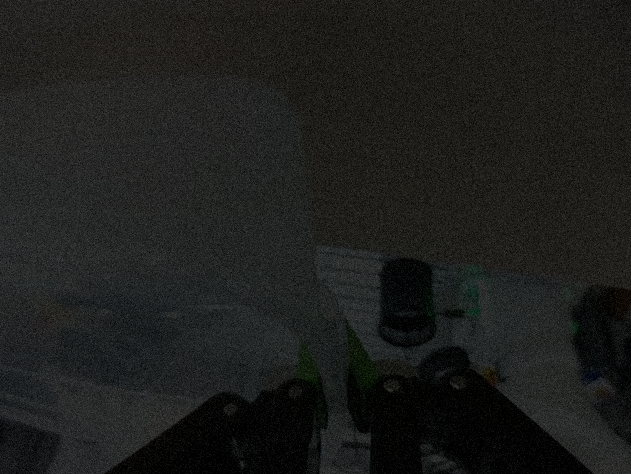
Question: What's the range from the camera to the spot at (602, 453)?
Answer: 342 millimetres

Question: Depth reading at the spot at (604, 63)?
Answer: 247 millimetres

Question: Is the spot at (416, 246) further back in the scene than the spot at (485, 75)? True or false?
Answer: true

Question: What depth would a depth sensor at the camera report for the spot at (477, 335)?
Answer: 575 millimetres

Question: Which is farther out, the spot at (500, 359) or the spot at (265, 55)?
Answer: the spot at (500, 359)

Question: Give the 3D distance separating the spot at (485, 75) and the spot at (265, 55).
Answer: 160 millimetres

